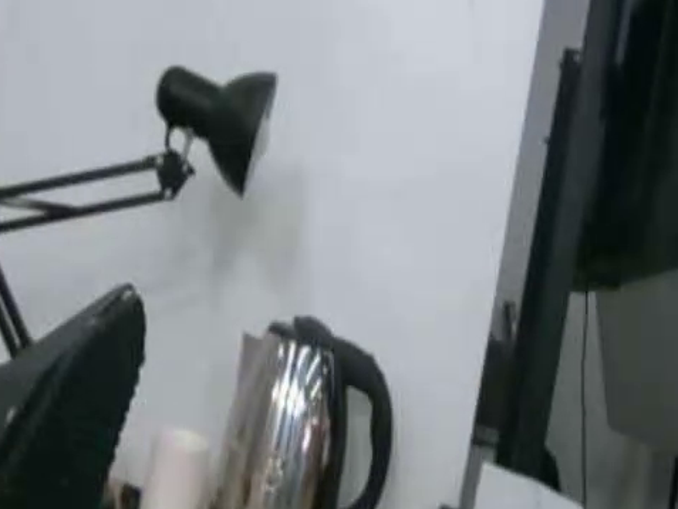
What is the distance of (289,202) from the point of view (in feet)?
3.221

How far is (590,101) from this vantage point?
3.313 ft

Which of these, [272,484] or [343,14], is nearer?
[272,484]

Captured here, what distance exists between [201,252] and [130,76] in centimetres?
22.9

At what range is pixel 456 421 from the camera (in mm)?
923

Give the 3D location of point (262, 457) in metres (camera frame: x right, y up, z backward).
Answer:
(-0.088, -0.178, -0.817)

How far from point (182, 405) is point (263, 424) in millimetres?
222

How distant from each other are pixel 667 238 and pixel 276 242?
0.515 metres

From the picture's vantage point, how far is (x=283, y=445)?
817mm

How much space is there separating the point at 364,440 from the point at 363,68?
38.4cm

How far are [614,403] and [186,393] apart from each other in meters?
1.513

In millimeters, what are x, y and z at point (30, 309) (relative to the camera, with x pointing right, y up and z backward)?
(-458, -61, -1050)

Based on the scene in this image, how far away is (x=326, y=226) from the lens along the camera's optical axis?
97.0 centimetres

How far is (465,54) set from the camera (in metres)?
0.940

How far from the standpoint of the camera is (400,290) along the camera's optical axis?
0.945m

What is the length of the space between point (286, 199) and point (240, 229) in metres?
0.074

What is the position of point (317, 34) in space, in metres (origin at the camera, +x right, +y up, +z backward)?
(-0.029, 0.234, -0.983)

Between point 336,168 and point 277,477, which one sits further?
point 336,168

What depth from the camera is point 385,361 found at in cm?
94.5

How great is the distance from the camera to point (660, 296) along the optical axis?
5.801 ft
